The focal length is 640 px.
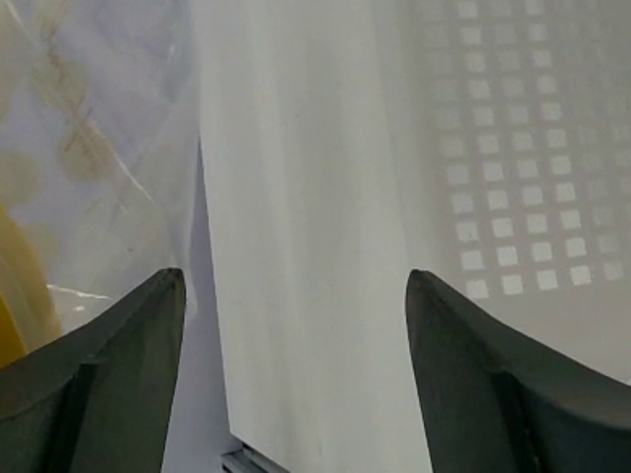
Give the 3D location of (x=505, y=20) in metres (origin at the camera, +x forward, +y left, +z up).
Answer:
(0.241, -0.073, 0.083)

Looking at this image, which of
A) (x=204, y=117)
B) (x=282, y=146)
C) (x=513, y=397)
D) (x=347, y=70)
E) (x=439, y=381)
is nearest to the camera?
(x=513, y=397)

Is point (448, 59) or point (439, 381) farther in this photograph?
point (448, 59)

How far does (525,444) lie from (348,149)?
0.41 metres

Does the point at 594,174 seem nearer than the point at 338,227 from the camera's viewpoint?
Yes

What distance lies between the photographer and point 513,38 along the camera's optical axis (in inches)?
9.50

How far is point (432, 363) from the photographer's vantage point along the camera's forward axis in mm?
124

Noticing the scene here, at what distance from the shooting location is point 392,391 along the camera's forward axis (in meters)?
0.46

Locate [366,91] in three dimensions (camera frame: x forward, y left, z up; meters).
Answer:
(0.449, -0.036, 0.104)

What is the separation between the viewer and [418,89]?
230 mm

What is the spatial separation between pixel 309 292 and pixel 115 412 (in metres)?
0.47

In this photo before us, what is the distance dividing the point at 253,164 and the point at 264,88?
8.7cm

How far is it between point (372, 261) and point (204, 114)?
0.44 meters

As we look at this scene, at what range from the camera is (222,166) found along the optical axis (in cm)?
77.0

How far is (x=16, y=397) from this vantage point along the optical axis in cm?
7.7

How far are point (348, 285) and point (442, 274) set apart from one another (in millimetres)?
275

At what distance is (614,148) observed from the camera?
0.25 metres

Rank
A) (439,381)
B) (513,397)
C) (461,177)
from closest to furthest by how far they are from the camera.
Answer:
(513,397) → (439,381) → (461,177)

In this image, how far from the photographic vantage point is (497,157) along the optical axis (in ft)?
0.77

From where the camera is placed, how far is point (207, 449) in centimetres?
86.5

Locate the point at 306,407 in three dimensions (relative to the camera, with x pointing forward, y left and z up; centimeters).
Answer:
(59.6, 0.9, -15.7)

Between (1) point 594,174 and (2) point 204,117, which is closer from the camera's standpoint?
(1) point 594,174

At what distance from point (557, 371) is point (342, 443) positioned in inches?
18.71
